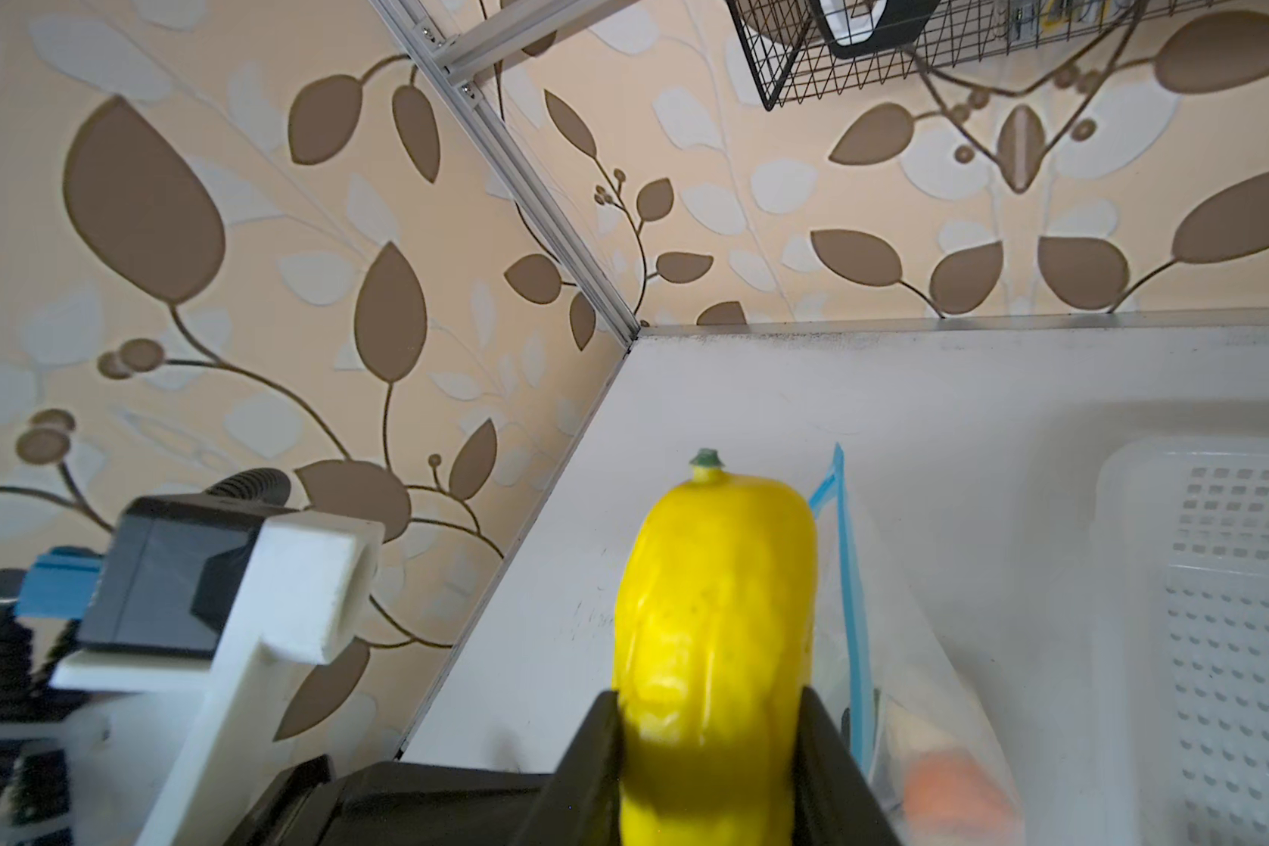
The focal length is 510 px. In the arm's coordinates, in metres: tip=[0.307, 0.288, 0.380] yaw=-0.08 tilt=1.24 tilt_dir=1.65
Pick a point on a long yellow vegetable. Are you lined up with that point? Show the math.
Long yellow vegetable: pixel (715, 616)
Where the gripper would land if lowered straight down: (700, 717)
Offset right in the picture ≈ 0.015 m
Offset up in the picture ≈ 0.006 m
Picture right, in the arm's axes = (cos(yaw), sin(yaw)) = (cos(-0.08), sin(-0.08)) = (0.997, -0.080)
Picture up, in the arm's axes = (-sin(yaw), cos(yaw)) = (0.080, 0.997)
Move = offset right · picture right + offset up · picture up = 0.015 · (0.997, -0.080) + 0.006 · (0.080, 0.997) = (0.015, 0.005) m
New position = tip + move = (0.307, 0.288) + (0.015, 0.005) = (0.322, 0.293) m
Length of the move = √(0.015² + 0.005²) = 0.016 m
Lined up (within 0.02 m)? 0.016 < 0.02, so yes
